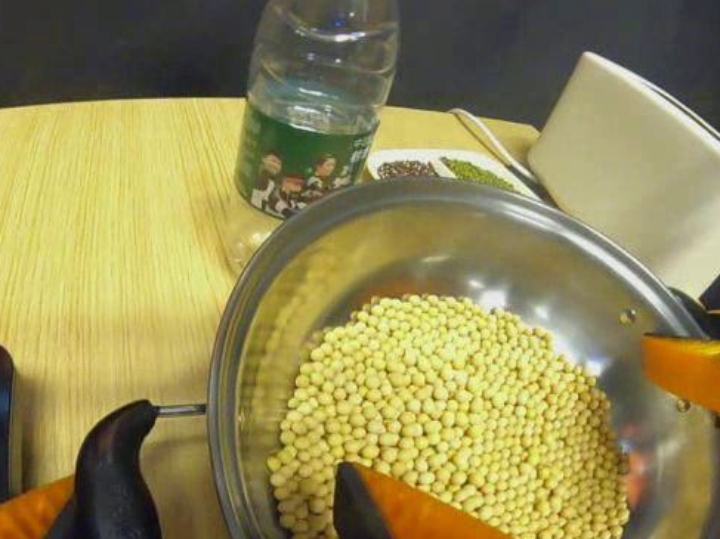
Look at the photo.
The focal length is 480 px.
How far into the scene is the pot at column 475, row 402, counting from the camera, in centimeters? 22.1
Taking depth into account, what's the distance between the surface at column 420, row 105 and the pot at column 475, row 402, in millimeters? 447
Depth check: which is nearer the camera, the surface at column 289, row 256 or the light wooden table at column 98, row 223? surface at column 289, row 256
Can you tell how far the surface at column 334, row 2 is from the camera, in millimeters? 151
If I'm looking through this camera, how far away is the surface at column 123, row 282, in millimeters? 226
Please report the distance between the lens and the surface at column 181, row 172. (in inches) 12.3
